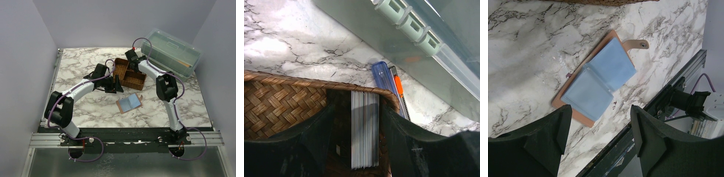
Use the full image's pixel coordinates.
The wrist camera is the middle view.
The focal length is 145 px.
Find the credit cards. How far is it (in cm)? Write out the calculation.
Pixel: (365, 129)
Edge pixels: (351, 129), (378, 129)
Apparent span = 378 − 351 = 27 px
Real span ≈ 2.9 cm
Distance from the camera = focal length × real span / apparent span = 145 × 2.9 / 27 = 15.6 cm
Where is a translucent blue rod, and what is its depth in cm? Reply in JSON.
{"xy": [383, 77], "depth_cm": 20.7}
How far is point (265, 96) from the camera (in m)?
0.152
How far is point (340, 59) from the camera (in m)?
0.193
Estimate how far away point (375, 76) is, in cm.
21.1
